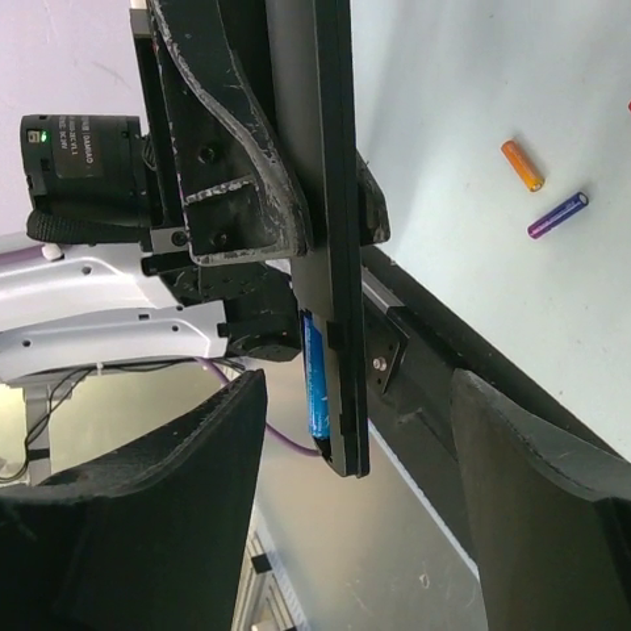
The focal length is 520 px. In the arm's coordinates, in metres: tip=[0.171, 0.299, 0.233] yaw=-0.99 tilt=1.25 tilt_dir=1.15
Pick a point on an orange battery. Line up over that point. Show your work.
Orange battery: at (518, 158)
Going straight down, the gripper lands at: (357, 376)
Error right in the picture: about -0.114 m, ignoring height (the point only appears right of the landing spot because of the viewpoint)
Error up in the picture: about 0.135 m
Picture right, in the arm's axes = (cos(yaw), sin(yaw)) = (cos(-0.99), sin(-0.99)) = (0.549, -0.836)
Picture up, in the arm's axes = (-sin(yaw), cos(yaw)) = (0.836, 0.549)
Move = error right * picture right + error up * picture up = -0.114 * (0.549, -0.836) + 0.135 * (0.836, 0.549) = (0.050, 0.169) m
New position = tip + move = (0.171, 0.299) + (0.050, 0.169) = (0.221, 0.468) m
Length of the move = sqrt(0.050^2 + 0.169^2) = 0.176 m
Lined up before the move (within 0.02 m)? 0.176 >= 0.02, so no
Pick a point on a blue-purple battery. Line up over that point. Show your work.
Blue-purple battery: at (576, 203)
Going straight down, the gripper lands at: (357, 376)
Error right in the picture: about -0.073 m, ignoring height (the point only appears right of the landing spot because of the viewpoint)
Error up in the picture: about 0.095 m
Picture right, in the arm's axes = (cos(yaw), sin(yaw)) = (cos(-0.99), sin(-0.99)) = (0.549, -0.836)
Picture up, in the arm's axes = (-sin(yaw), cos(yaw)) = (0.836, 0.549)
Move = error right * picture right + error up * picture up = -0.073 * (0.549, -0.836) + 0.095 * (0.836, 0.549) = (0.039, 0.113) m
New position = tip + move = (0.171, 0.299) + (0.039, 0.113) = (0.210, 0.412) m
Length of the move = sqrt(0.039^2 + 0.113^2) = 0.120 m
Lined up before the move (within 0.02 m)? 0.120 >= 0.02, so no
